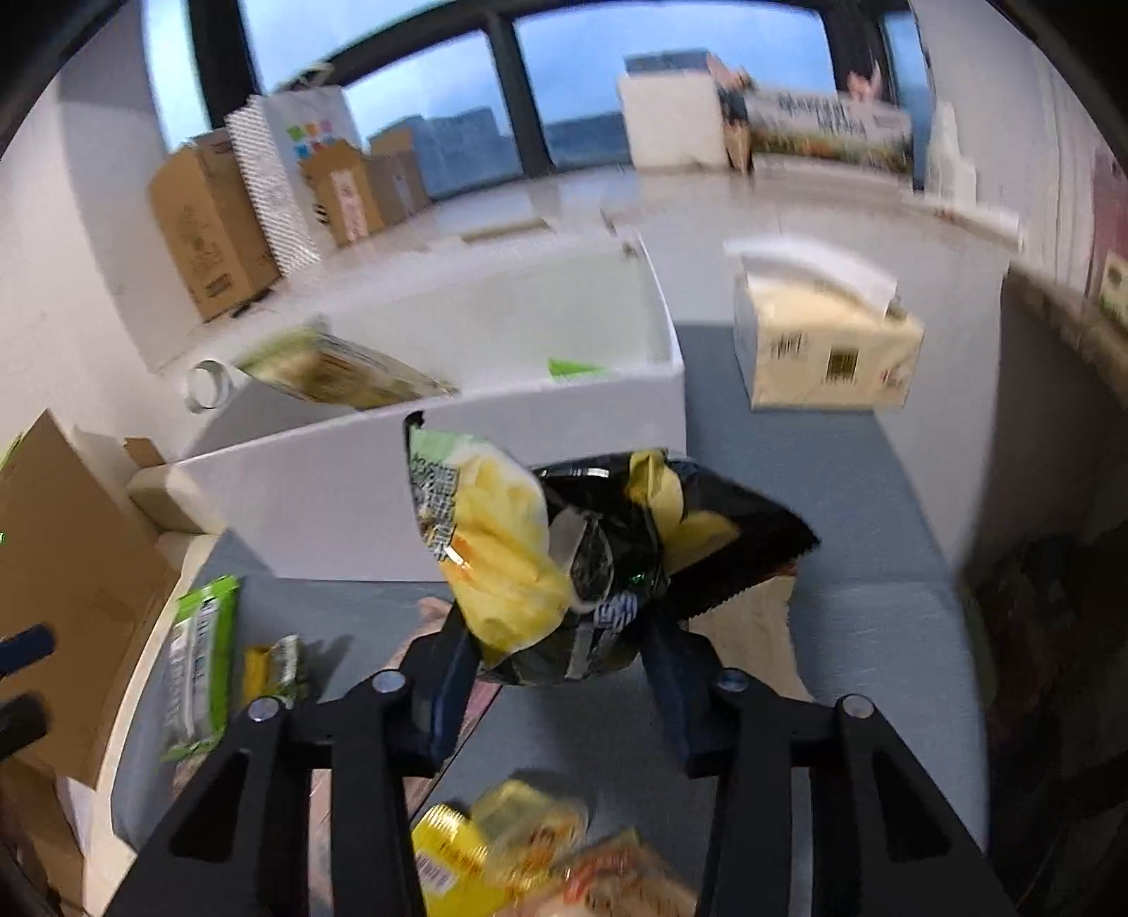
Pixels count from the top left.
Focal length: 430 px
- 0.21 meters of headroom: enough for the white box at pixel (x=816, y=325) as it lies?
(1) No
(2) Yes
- 2
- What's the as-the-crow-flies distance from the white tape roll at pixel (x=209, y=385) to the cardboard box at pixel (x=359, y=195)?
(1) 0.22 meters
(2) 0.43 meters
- 2
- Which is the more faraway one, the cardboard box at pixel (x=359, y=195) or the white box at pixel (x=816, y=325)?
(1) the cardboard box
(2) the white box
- 1
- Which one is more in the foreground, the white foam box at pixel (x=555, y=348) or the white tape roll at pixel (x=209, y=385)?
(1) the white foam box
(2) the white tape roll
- 1
